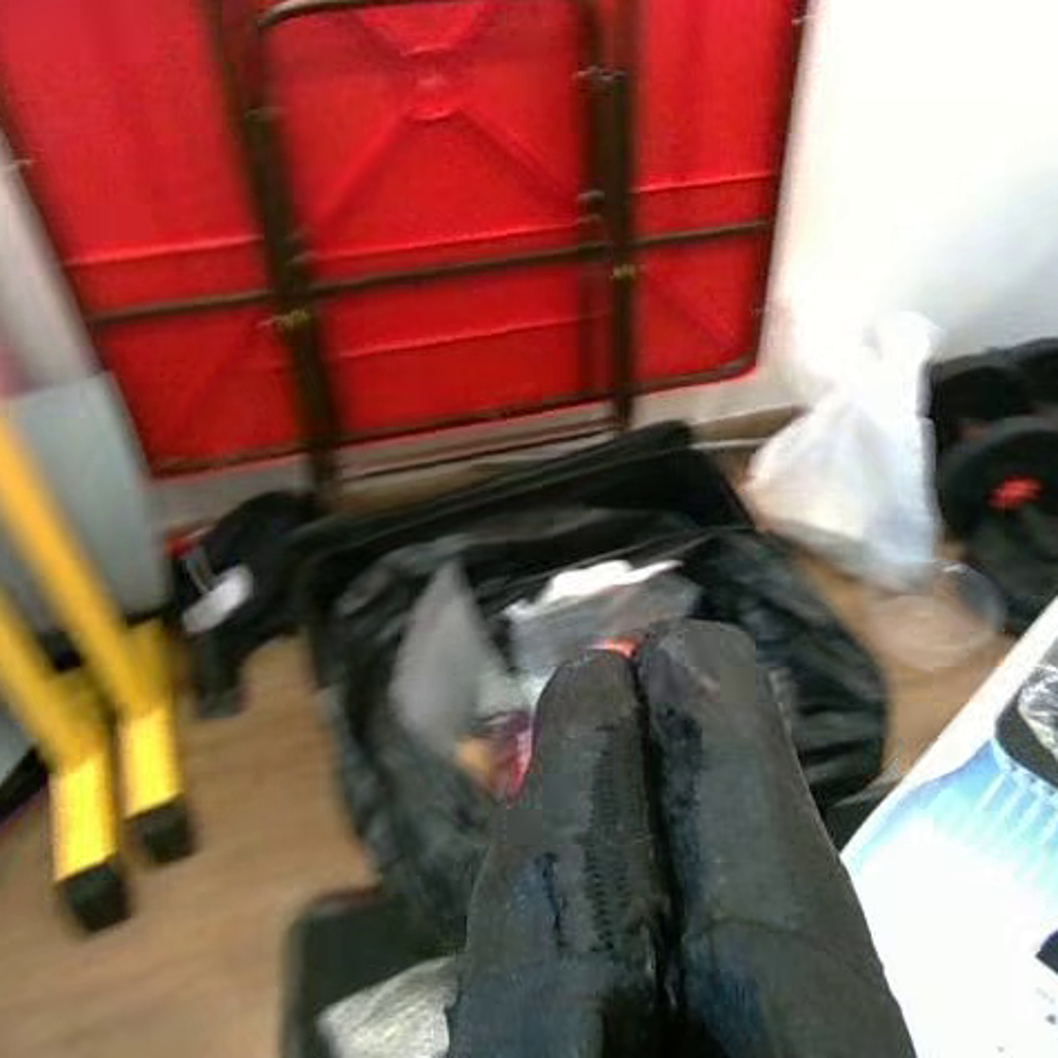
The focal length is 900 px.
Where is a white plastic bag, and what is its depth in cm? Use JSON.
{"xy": [867, 447], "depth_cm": 117.6}
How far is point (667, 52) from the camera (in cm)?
97.0
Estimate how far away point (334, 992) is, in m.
0.839
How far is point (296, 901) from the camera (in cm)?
91.0
